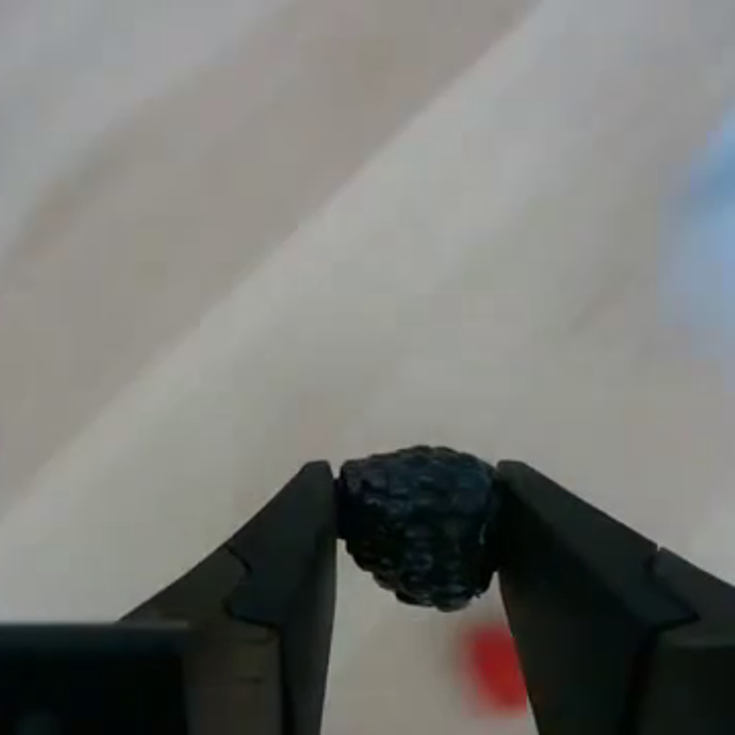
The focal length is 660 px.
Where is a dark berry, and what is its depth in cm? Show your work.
Position in the image: (417, 523)
Edge pixels: (418, 446), (418, 605)
Size in pixels = 605 - 446 = 159 px
True size ≈ 2.3 cm
Distance = focal length × true size / size in pixels = 660 × 2.3 / 159 = 9.5 cm
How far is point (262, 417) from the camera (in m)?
0.190
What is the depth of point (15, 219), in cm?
18.4
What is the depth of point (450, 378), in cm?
19.6
